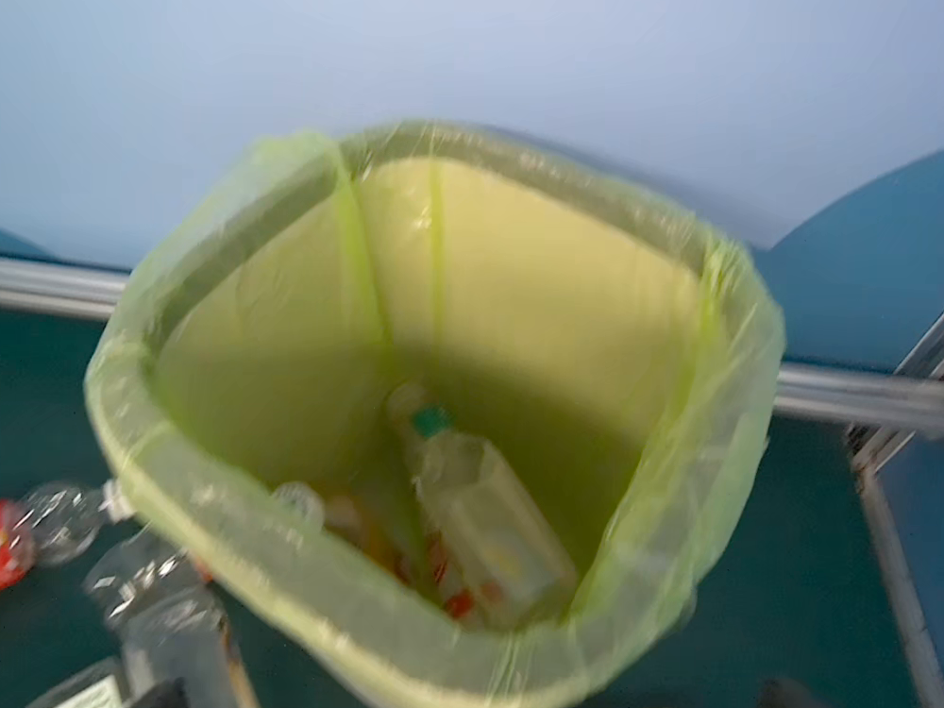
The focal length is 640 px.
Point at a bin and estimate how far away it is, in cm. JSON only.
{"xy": [419, 249], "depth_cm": 42.0}
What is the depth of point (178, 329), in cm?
29.1
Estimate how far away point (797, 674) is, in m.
0.483
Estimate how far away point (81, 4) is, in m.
0.431
